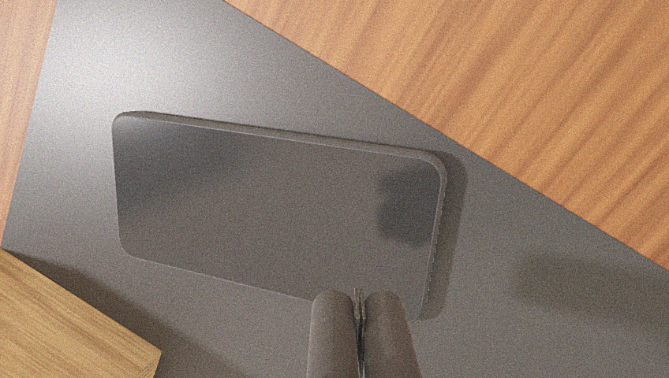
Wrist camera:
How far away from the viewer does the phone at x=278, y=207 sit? 17.9 centimeters
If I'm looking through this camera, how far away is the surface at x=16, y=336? 20.8 centimeters
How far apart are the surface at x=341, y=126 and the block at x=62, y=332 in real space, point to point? 17.9 centimeters
